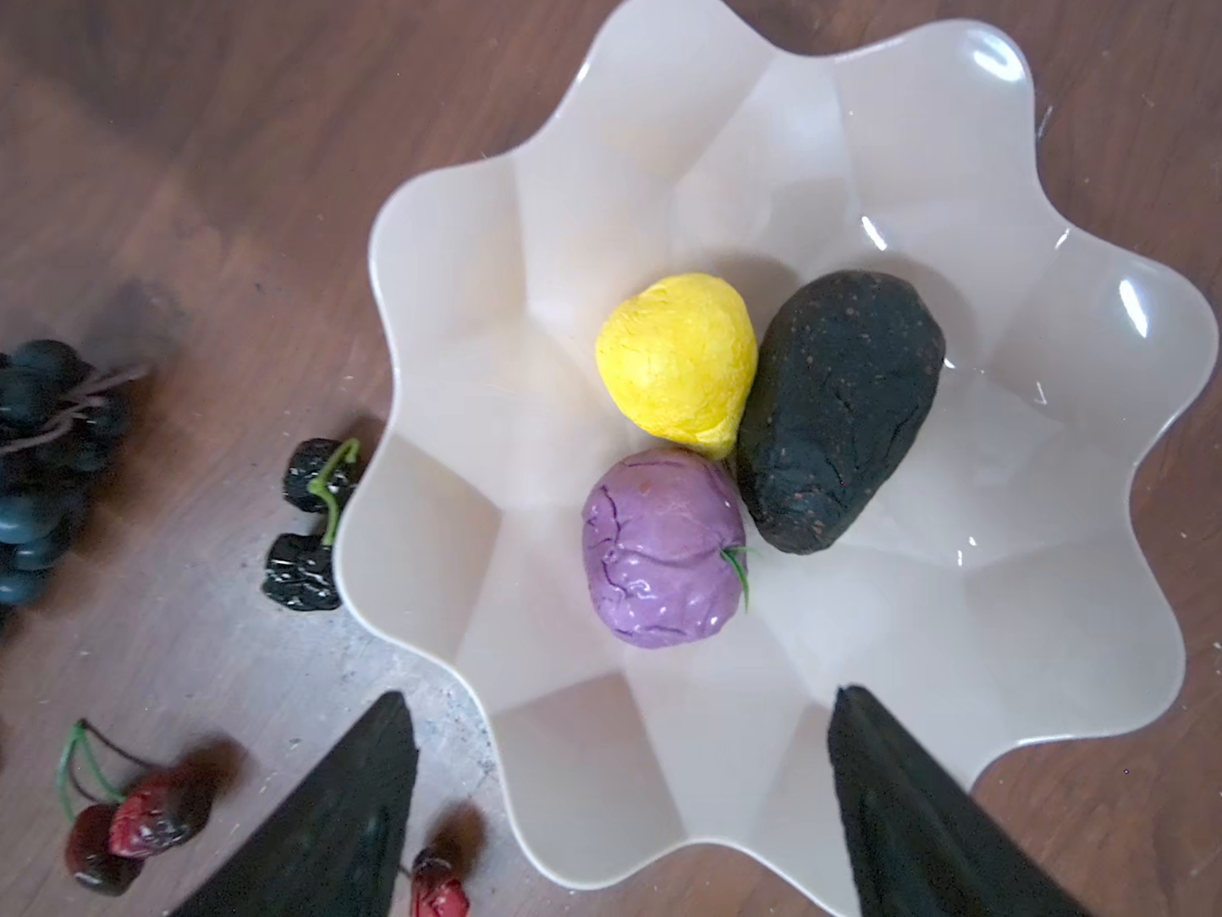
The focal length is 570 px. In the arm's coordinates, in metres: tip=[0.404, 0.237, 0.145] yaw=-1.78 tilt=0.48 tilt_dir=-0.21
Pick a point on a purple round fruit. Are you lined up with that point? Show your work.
Purple round fruit: at (663, 527)
Spot straight below the gripper: (619, 580)
Gap right in the picture ≈ 0.013 m
Gap up in the picture ≈ 0.014 m
Picture right, in the arm's axes = (cos(yaw), sin(yaw)) = (cos(-1.78), sin(-1.78)) = (-0.208, -0.978)
Picture up, in the arm's axes = (-sin(yaw), cos(yaw)) = (0.978, -0.208)
Move = gap right · picture right + gap up · picture up = 0.013 · (-0.208, -0.978) + 0.014 · (0.978, -0.208) = (0.011, -0.016) m
New position = tip + move = (0.404, 0.237) + (0.011, -0.016) = (0.415, 0.221) m
Distance to move = √(0.011² + (-0.016)²) = 0.019 m
Lined up (within 0.02 m)? 0.019 < 0.02, so yes
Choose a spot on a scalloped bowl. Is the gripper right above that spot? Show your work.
Scalloped bowl: at (725, 157)
Spot straight below the gripper: (619, 580)
Gap right in the picture ≈ 0.036 m
Gap up in the picture ≈ 0.128 m
Picture right, in the arm's axes = (cos(yaw), sin(yaw)) = (cos(-1.78), sin(-1.78)) = (-0.208, -0.978)
Picture up, in the arm's axes = (-sin(yaw), cos(yaw)) = (0.978, -0.208)
Move = gap right · picture right + gap up · picture up = 0.036 · (-0.208, -0.978) + 0.128 · (0.978, -0.208) = (0.118, -0.062) m
New position = tip + move = (0.404, 0.237) + (0.118, -0.062) = (0.522, 0.175) m
Distance to move = √(0.118² + (-0.062)²) = 0.133 m
Lined up (within 0.02 m)? 0.133 ≥ 0.02, so no
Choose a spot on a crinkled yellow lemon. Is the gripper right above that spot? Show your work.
Crinkled yellow lemon: at (674, 350)
Spot straight below the gripper: (619, 580)
Gap right in the picture ≈ 0.017 m
Gap up in the picture ≈ 0.064 m
Picture right, in the arm's axes = (cos(yaw), sin(yaw)) = (cos(-1.78), sin(-1.78)) = (-0.208, -0.978)
Picture up, in the arm's axes = (-sin(yaw), cos(yaw)) = (0.978, -0.208)
Move = gap right · picture right + gap up · picture up = 0.017 · (-0.208, -0.978) + 0.064 · (0.978, -0.208) = (0.059, -0.030) m
New position = tip + move = (0.404, 0.237) + (0.059, -0.030) = (0.463, 0.207) m
Distance to move = √(0.059² + (-0.030)²) = 0.066 m
Lined up (within 0.02 m)? 0.066 ≥ 0.02, so no
